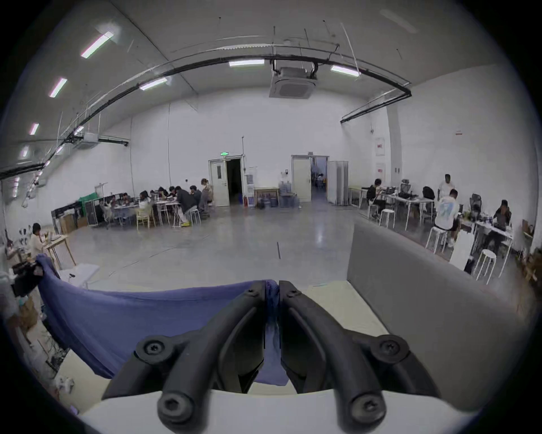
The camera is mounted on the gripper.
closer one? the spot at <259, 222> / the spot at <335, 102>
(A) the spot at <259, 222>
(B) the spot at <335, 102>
(A)
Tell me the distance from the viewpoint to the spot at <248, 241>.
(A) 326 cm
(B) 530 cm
(A)
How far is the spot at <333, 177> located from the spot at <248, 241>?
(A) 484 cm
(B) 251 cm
(A)
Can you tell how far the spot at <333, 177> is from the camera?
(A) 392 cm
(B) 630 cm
(B)
